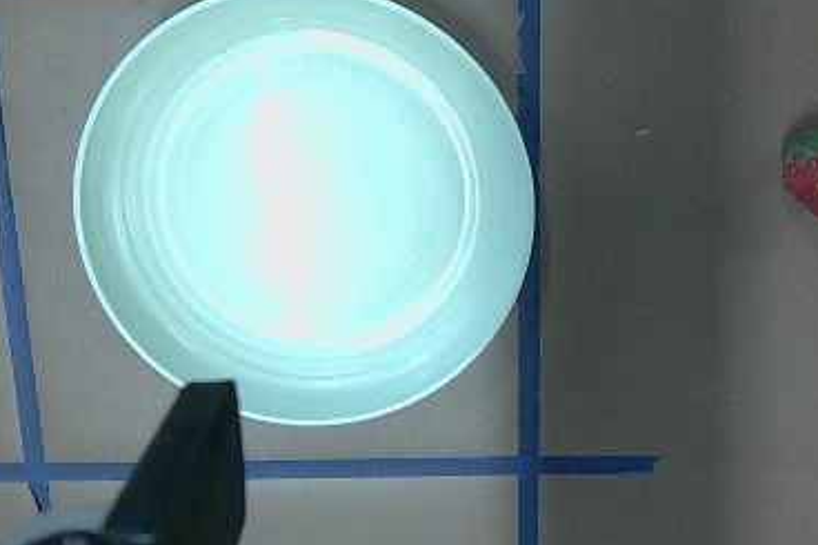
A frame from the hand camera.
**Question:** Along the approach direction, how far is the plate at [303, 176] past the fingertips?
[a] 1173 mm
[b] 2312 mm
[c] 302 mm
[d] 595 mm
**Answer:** c

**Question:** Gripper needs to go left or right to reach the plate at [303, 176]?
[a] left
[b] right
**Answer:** a

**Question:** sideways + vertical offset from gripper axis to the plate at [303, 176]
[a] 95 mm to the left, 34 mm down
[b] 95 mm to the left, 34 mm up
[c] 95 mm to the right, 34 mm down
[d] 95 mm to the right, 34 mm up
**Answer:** a

